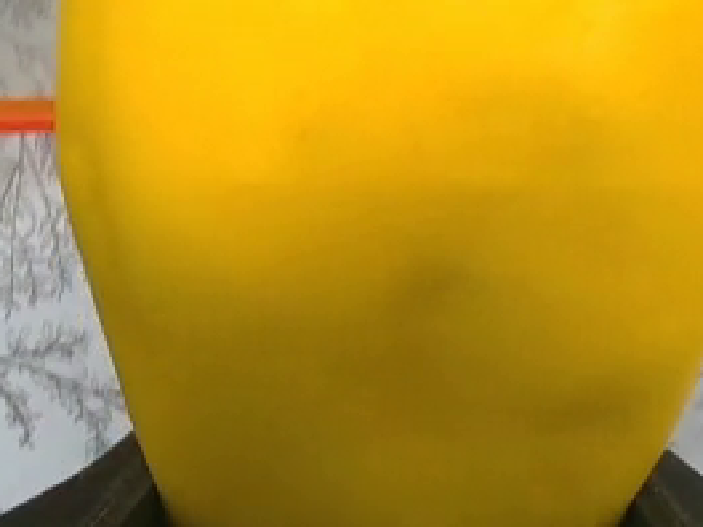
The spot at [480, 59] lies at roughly 76 mm from the camera.
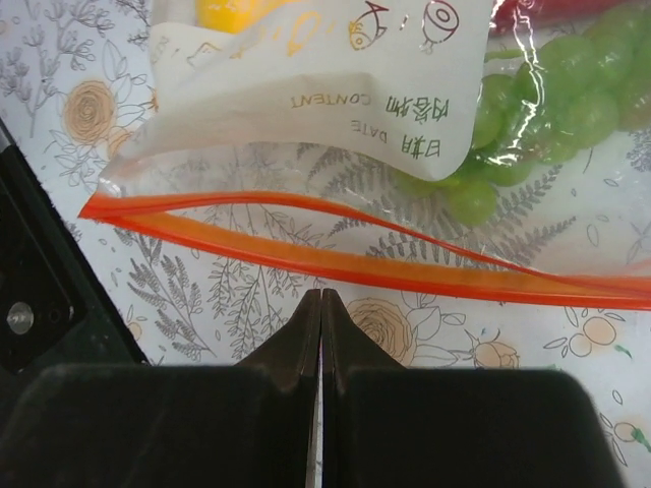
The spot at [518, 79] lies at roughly 155 mm from the camera.
